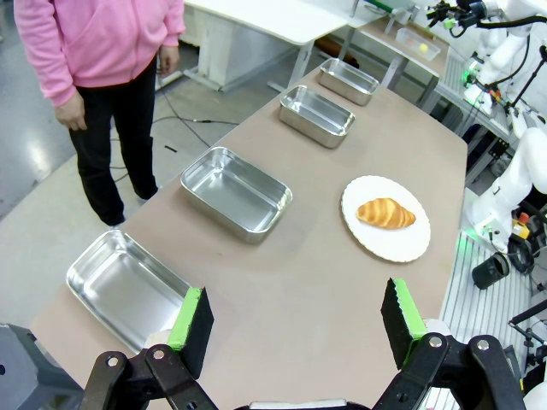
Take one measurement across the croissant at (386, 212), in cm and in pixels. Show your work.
Physical size ≈ 6.8 cm
Endpoints: (386, 197), (386, 229)
Size in pixels = 229 - 197 = 32 px
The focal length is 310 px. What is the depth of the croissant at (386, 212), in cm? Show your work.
Distance from the camera = focal length · physical size / size in pixels = 310 · 6.8 / 32 = 65.9 cm
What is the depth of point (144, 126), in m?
1.056
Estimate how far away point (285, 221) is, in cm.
59.2
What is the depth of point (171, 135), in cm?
186.5
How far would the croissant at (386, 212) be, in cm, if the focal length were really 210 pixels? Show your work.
Distance from the camera = focal length · physical size / size in pixels = 210 · 6.8 / 32 = 44.6 cm
